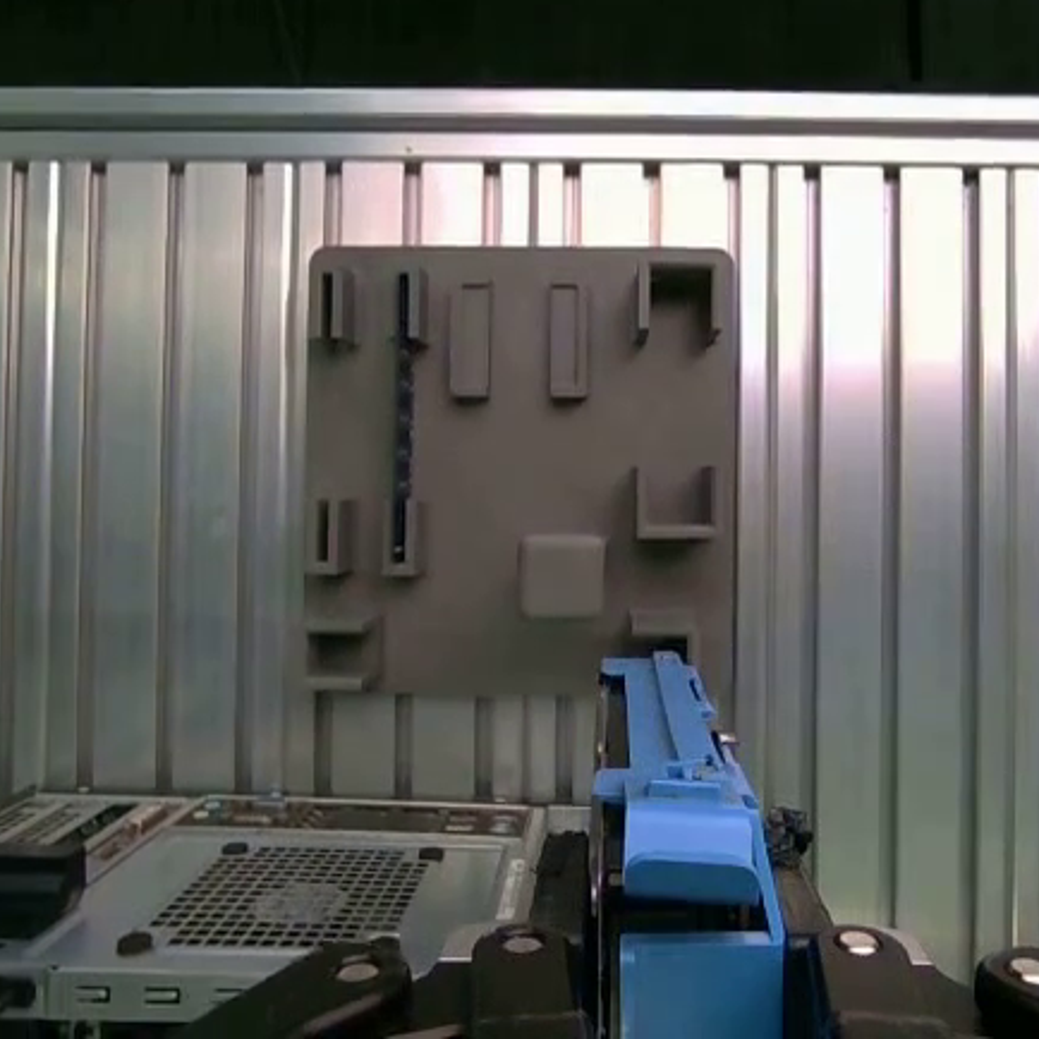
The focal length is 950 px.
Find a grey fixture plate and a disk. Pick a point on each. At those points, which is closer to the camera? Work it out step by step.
Grey fixture plate: pixel (520, 465), depth ≈ 45.3 cm
Disk: pixel (678, 846), depth ≈ 12.2 cm
Comparison: 12.2 < 45.3
Closer: disk
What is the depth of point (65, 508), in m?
0.464
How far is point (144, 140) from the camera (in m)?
0.465
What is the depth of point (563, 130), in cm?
47.1
